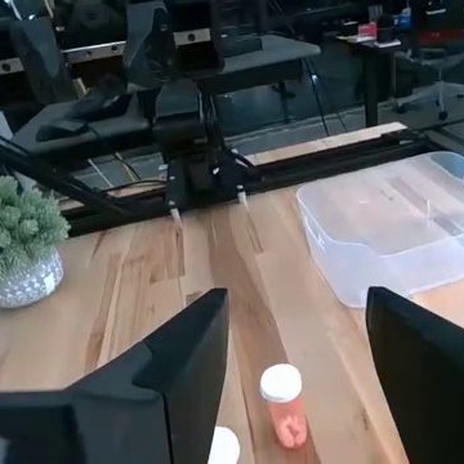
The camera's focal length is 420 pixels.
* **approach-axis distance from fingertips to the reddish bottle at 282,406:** 10.0cm
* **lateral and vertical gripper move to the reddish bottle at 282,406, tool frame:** left 0.1cm, then down 13.0cm
